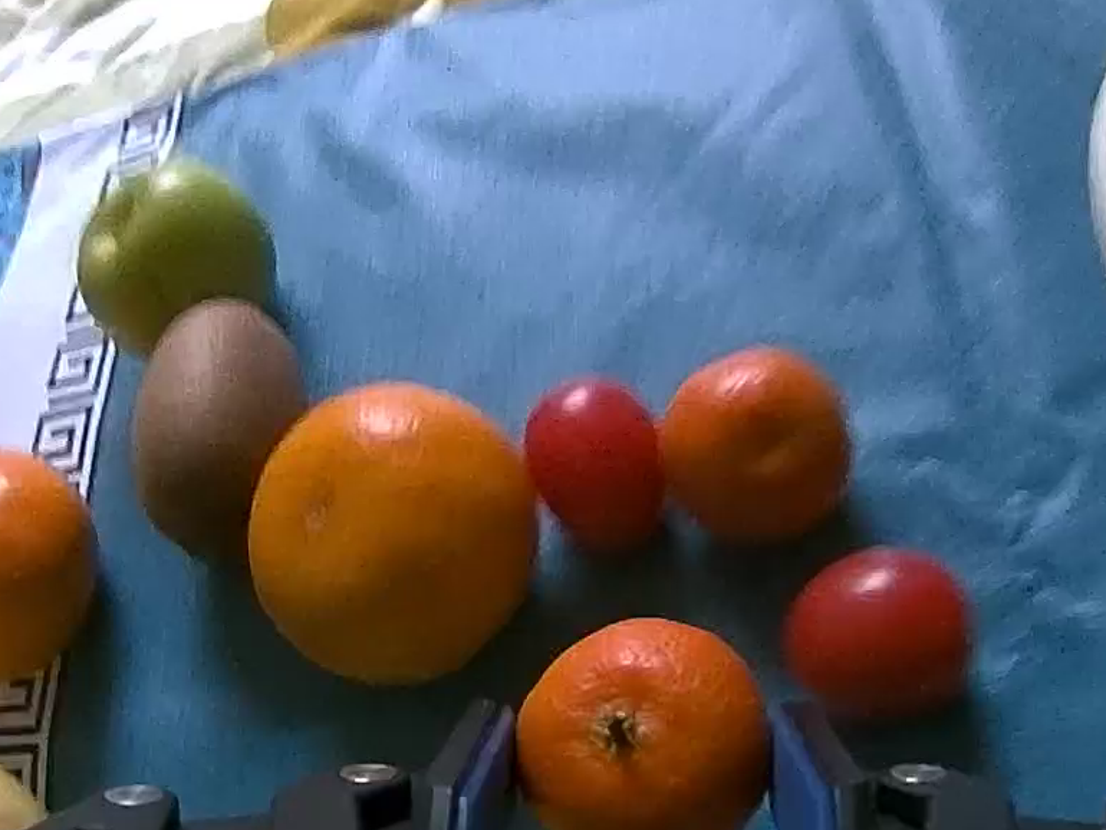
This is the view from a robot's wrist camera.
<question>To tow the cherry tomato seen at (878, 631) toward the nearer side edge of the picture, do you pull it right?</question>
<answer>Yes</answer>
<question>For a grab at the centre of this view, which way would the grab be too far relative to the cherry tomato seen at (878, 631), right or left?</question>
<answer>Left</answer>
